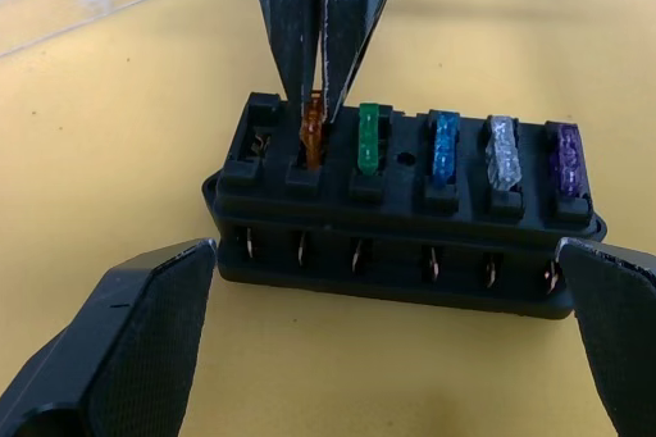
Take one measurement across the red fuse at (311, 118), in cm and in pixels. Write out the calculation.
Actual size ≈ 1.9 cm
Edge pixels: (309, 169), (313, 91)
Size in the image = √((313 − 309)² + (169 − 91)²) = 78 px
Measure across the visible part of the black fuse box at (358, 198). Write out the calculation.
Actual size ≈ 10.6 cm
Edge pixels: (206, 181), (605, 227)
Size in the image = √((605 − 206)² + (227 − 181)²) = 402 px
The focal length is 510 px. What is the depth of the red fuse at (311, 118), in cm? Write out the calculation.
Distance from the camera = focal length × actual size / size in the image = 510 × 1.9 / 78 = 12.4 cm
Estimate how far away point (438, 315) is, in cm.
13.3
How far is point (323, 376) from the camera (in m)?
0.12
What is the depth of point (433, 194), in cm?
11.7
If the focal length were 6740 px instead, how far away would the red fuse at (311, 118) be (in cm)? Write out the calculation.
Distance from the camera = focal length × actual size / size in the image = 6740 × 1.9 / 78 = 164.2 cm
